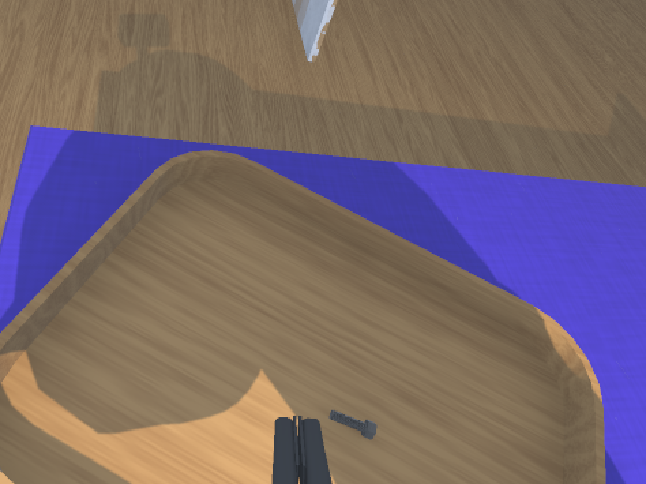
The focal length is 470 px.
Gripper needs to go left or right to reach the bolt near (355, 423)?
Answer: For the bolt near (355, 423), it's right.
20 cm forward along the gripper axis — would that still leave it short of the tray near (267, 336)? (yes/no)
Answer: no
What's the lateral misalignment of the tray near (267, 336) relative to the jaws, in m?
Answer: Estimate: 0.011 m to the left.
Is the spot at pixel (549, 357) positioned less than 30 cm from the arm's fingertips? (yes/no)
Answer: yes
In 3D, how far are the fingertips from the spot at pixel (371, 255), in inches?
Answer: Roughly 6.5 in.
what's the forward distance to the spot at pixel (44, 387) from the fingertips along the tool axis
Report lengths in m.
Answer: Roughly 0.049 m ahead of the tips.
